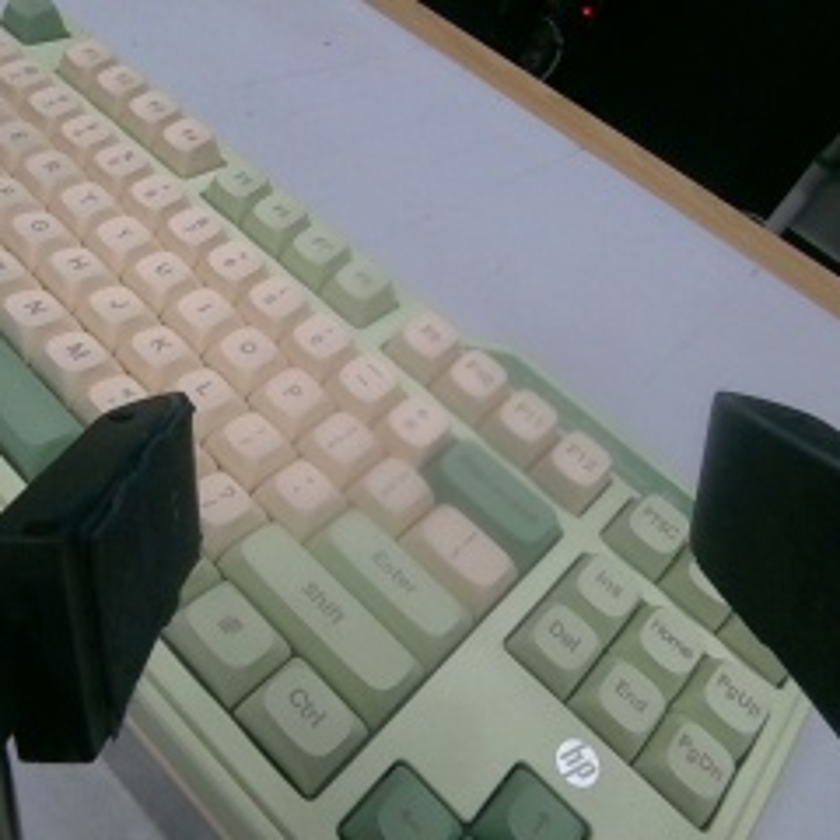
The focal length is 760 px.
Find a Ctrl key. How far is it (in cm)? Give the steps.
Pixel: (299, 719)
Opposite edges: (266, 687), (338, 764)
Size in the image = √((338 - 266)² + (764 - 687)²) = 105 px
Physical size ≈ 2.1 cm
Depth = focal length × physical size / size in the image = 760 × 2.1 / 105 = 15.2 cm
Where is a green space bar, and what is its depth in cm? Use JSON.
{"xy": [26, 421], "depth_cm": 18.0}
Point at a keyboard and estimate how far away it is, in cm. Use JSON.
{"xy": [456, 663], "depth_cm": 17.5}
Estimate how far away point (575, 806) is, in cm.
16.0
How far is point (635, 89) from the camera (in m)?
1.659
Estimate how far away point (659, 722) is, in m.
0.175
